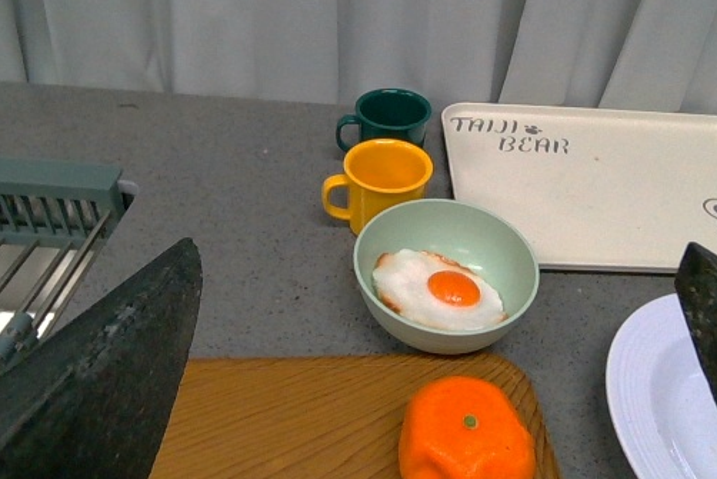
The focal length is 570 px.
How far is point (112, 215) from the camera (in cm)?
57.0
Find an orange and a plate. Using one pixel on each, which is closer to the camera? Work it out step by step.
Orange: at (463, 441), depth ≈ 28.7 cm
Plate: at (663, 411), depth ≈ 36.2 cm
Comparison: 28.7 < 36.2
Closer: orange
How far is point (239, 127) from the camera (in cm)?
65.9
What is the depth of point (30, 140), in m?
0.62
